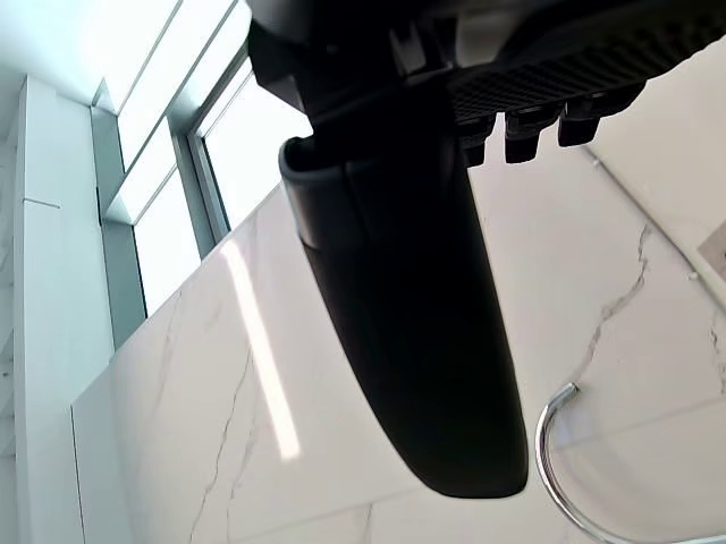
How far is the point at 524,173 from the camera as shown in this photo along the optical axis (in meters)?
0.44

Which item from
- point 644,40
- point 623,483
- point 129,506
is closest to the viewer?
point 644,40

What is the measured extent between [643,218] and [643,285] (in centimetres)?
7.2

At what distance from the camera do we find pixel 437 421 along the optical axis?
6.4 centimetres

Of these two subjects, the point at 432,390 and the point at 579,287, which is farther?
the point at 579,287

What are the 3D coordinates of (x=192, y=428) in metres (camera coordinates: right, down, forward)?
(-0.393, 0.335, 0.752)

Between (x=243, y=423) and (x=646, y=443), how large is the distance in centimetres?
62.0

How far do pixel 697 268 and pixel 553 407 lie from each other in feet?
0.66

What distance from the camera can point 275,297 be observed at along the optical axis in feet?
2.12

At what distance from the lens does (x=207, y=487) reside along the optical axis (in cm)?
70.0

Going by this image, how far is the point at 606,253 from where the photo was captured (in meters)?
0.38

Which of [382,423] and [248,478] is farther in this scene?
[248,478]

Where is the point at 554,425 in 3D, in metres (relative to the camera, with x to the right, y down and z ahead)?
(0.206, 0.168, 0.386)

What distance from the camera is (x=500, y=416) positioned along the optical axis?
65 mm

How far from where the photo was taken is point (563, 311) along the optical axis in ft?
1.31

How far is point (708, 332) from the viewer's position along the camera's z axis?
322 mm

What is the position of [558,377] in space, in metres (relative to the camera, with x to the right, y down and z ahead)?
(0.214, 0.115, 0.390)

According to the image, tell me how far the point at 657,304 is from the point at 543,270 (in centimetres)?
11.2

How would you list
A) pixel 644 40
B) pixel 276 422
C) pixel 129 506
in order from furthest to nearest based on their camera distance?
pixel 129 506
pixel 276 422
pixel 644 40

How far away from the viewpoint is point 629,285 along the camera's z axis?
36.5 centimetres

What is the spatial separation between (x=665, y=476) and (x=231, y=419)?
668 mm

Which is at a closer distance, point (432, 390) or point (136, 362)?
point (432, 390)

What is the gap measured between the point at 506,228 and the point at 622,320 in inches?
6.50
